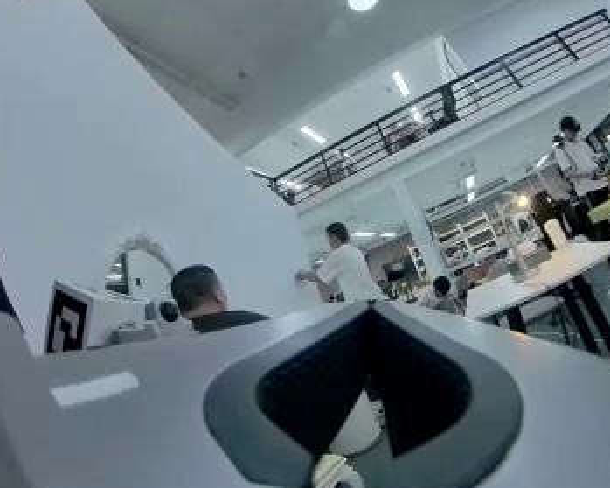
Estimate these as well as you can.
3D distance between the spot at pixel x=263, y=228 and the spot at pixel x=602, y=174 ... 3.3 meters
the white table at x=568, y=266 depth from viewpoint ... 0.7 meters
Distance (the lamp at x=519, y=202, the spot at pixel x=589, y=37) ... 4.9 meters
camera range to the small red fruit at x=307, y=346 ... not in the image
